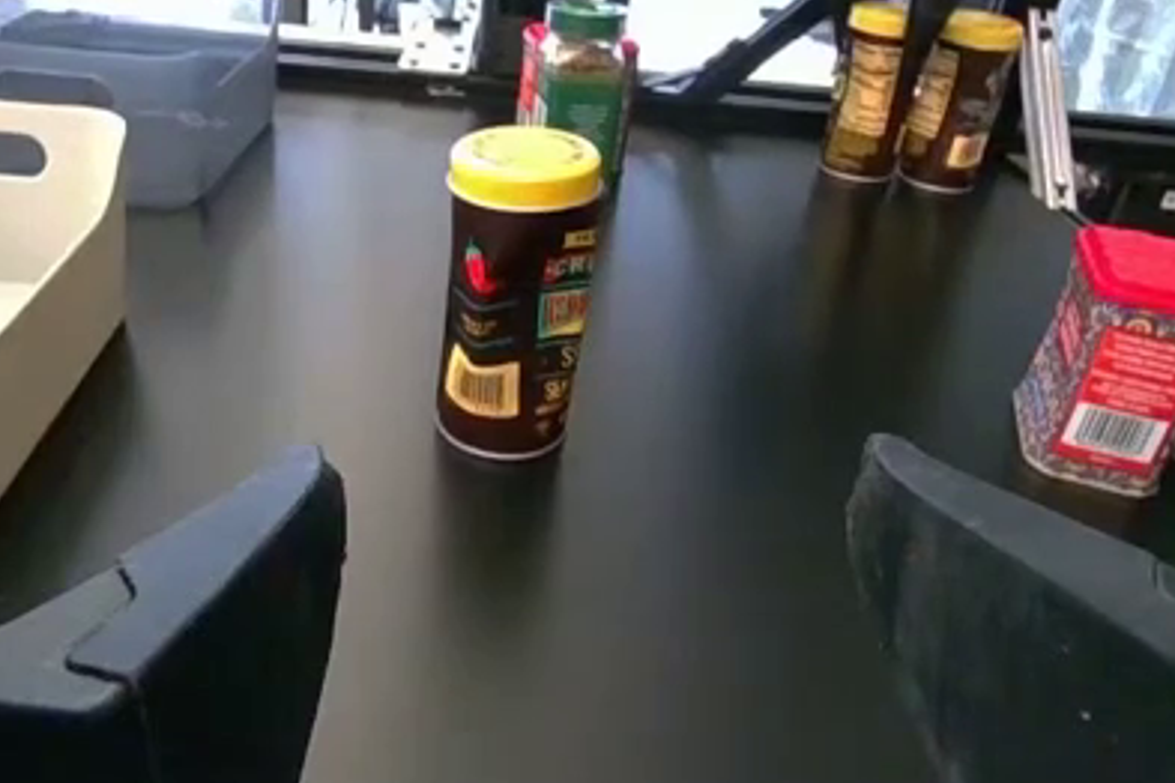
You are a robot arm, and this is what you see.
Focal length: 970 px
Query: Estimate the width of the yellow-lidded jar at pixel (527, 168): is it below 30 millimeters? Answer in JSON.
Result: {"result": false}
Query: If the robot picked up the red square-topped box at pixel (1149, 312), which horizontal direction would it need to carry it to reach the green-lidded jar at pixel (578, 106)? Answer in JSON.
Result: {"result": "left"}
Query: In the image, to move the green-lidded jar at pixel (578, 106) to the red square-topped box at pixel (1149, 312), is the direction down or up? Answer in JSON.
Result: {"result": "down"}
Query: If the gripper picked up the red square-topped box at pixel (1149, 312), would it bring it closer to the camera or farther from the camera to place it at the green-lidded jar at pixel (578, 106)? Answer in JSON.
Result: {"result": "farther"}
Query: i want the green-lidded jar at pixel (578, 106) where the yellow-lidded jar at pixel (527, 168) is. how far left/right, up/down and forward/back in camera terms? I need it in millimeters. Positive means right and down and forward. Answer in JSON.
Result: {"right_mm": -35, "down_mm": 75, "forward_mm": -242}
